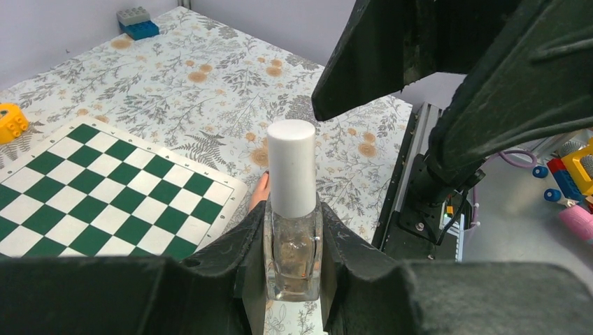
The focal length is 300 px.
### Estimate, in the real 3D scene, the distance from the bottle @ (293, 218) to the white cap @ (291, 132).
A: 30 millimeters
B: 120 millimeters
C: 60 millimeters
A: 30 millimeters

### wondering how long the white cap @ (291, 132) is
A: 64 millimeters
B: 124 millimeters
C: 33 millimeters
C: 33 millimeters

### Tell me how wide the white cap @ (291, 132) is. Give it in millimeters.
15 millimeters.

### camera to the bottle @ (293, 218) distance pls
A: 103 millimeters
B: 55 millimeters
A: 103 millimeters

